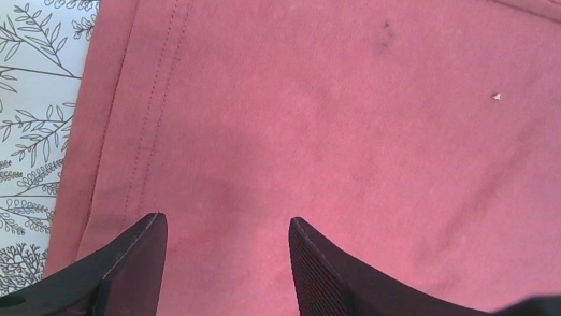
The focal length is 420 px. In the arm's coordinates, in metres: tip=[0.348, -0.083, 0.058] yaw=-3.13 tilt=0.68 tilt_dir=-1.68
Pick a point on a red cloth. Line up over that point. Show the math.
Red cloth: at (290, 63)
Going straight down, the gripper lands at: (216, 195)
Error right in the picture ≈ 0.032 m
Error up in the picture ≈ 0.058 m
Picture right, in the arm's axes = (cos(yaw), sin(yaw)) = (cos(-3.13), sin(-3.13)) = (-1.000, -0.012)
Picture up, in the arm's axes = (-sin(yaw), cos(yaw)) = (0.012, -1.000)
Move = error right × picture right + error up × picture up = 0.032 × (-1.000, -0.012) + 0.058 × (0.012, -1.000) = (-0.031, -0.058) m
New position = tip + move = (0.348, -0.083) + (-0.031, -0.058) = (0.317, -0.141) m
Length of the move = √((-0.031)² + (-0.058)²) = 0.066 m
Lined up to begin with (within 0.02 m)? 0.066 ≥ 0.02, so no
